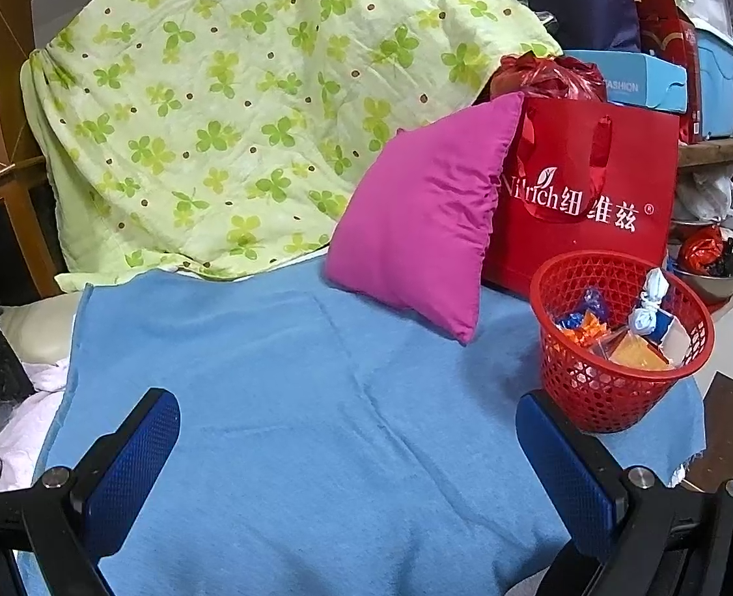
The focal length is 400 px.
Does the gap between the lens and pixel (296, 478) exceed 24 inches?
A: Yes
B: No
B
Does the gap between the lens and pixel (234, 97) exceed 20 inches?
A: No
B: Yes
B
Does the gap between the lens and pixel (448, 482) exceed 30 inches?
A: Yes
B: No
B
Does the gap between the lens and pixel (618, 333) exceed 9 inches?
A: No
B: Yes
B
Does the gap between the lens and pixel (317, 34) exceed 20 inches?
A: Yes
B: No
A
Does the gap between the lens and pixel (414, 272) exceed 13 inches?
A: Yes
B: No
A
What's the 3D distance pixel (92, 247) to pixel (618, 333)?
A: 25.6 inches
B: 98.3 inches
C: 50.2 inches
C
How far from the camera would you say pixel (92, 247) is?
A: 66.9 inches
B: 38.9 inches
B
